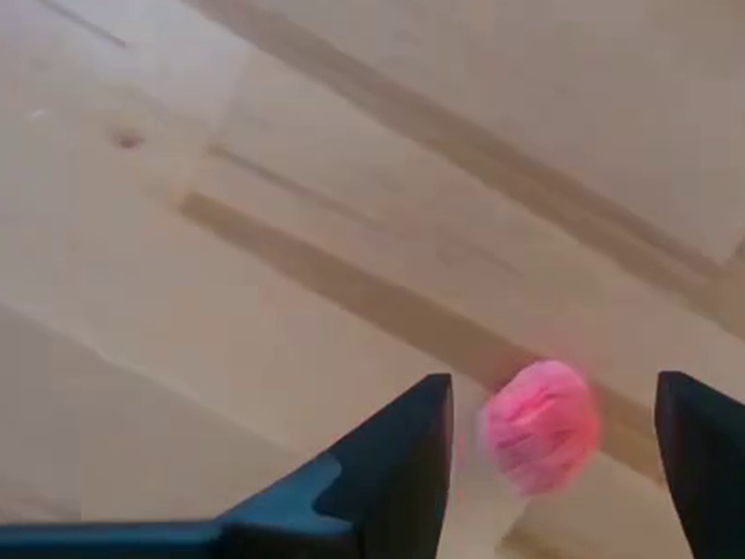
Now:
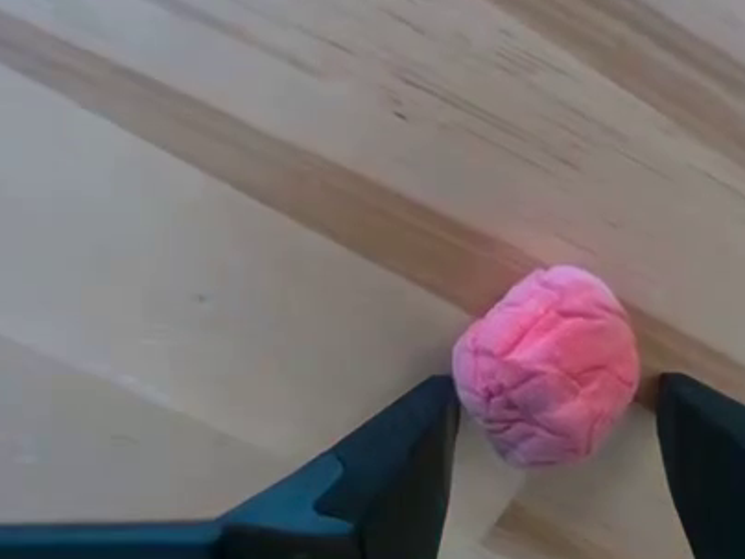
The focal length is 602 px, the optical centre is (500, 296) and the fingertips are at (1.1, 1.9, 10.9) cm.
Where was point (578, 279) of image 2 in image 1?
[561, 372]
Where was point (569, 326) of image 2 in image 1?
[554, 403]
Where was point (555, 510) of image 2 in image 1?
[549, 529]
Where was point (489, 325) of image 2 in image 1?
[501, 400]
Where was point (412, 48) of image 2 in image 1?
[455, 221]
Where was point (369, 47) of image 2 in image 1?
[429, 219]
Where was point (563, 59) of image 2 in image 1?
[551, 230]
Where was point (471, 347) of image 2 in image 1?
[489, 414]
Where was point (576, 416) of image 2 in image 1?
[560, 462]
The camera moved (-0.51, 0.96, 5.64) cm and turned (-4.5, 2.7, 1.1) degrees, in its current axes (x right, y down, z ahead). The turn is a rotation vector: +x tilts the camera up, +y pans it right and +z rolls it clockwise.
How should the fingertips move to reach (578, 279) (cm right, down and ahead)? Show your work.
In image 1: (561, 372)
Lens distortion: small
Without the rotation = (561, 372) rotated by (4.5, -2.7, -1.1) degrees = (533, 323)
Disparity in x = 533 − 578 = -45 px
Pixels from centre = 533 − 500 = 33 px
Depth = (focal length × move right − pixels from centre × move ahead) ÷ disparity = (602 × (-0.51) − 33 × 5.64) ÷ (-45) = (-307.02 − 186.12) ÷ (-45) = -493.14 ÷ (-45) = 11.0 cm
Right of the camera = (x − centre x) × depth ÷ focal length = (578 − 500) × 11.0 ÷ 602 = 1.4 cm
Down from the camera = (y − centre y) × depth ÷ focal length = (279 − 296) × 11.0 ÷ 602 = -0.3 cm
Offset = (right, down, depth) − fingertips = (1.4, -0.3, 11.0) − (1.1, 1.9, 10.9) = (0.3, -2.2, 0.1) cm
Would closing now pinch that exact spot? no
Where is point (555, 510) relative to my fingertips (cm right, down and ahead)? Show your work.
In image 1: (549, 529)
Lens distortion: small
Without the rotation = (549, 529) rotated by (4.5, -2.7, -1.1) degrees = (523, 475)
Disparity in y = 475 − 510 = -35 px
Pixels from centre = 475 − 296 = 179 px
Depth = (focal length × move down − pixels from centre × move ahead) ÷ disparity = (602 × 0.96 − 179 × 5.64) ÷ (-35) = (577.92 − 1009.56) ÷ (-35) = -431.64 ÷ (-35) = 12.3 cm
Right of the camera = (x − centre x) × depth ÷ focal length = (555 − 500) × 12.3 ÷ 602 = 1.1 cm
Down from the camera = (y − centre y) × depth ÷ focal length = (510 − 296) × 12.3 ÷ 602 = 4.4 cm
Offset = (right, down, depth) − fingertips = (1.1, 4.4, 12.3) − (1.1, 1.9, 10.9) = (0.0, 2.5, 1.4) cm
Would closing now pinch that exact spot? no
